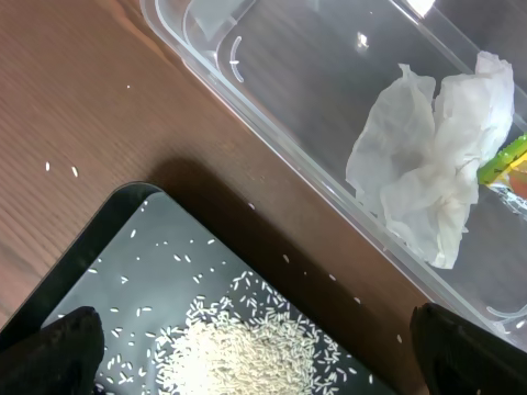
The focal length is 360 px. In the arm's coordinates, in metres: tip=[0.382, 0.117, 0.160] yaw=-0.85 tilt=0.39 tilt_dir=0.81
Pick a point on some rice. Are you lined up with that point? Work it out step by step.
Rice: at (239, 351)
Spot straight below the gripper: (261, 228)
Error right in the picture ≈ -0.015 m
Error up in the picture ≈ -0.096 m
Picture right, in the arm's axes = (cos(yaw), sin(yaw)) = (cos(-0.85), sin(-0.85)) = (0.660, -0.751)
Picture up, in the arm's axes = (-sin(yaw), cos(yaw)) = (0.751, 0.660)
Move = error right × picture right + error up × picture up = -0.015 × (0.660, -0.751) + (-0.096) × (0.751, 0.660) = (-0.082, -0.052) m
New position = tip + move = (0.382, 0.117) + (-0.082, -0.052) = (0.300, 0.065) m
Length of the move = √((-0.082)² + (-0.052)²) = 0.097 m
Lined up (within 0.02 m)? 0.097 ≥ 0.02, so no
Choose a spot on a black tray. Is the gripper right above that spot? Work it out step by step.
Black tray: at (87, 274)
Spot straight below the gripper: (261, 228)
Error right in the picture ≈ -0.134 m
Error up in the picture ≈ -0.038 m
Picture right, in the arm's axes = (cos(yaw), sin(yaw)) = (cos(-0.85), sin(-0.85)) = (0.660, -0.751)
Picture up, in the arm's axes = (-sin(yaw), cos(yaw)) = (0.751, 0.660)
Move = error right × picture right + error up × picture up = -0.134 × (0.660, -0.751) + (-0.038) × (0.751, 0.660) = (-0.117, 0.076) m
New position = tip + move = (0.382, 0.117) + (-0.117, 0.076) = (0.265, 0.193) m
Length of the move = √((-0.117)² + 0.076²) = 0.140 m
Lined up (within 0.02 m)? 0.140 ≥ 0.02, so no
